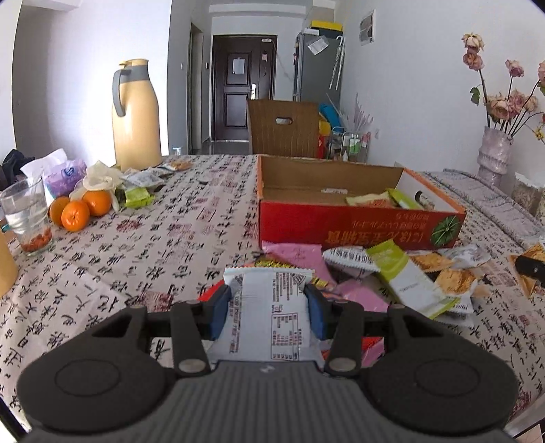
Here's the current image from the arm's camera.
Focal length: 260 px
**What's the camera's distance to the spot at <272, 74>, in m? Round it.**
Roughly 4.17m from the viewpoint.

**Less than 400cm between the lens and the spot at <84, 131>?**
Yes.

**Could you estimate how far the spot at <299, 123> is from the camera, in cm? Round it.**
Close to 126cm.

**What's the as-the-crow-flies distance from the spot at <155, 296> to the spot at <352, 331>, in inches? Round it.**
Just about 9in.

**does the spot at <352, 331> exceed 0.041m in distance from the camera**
Yes.

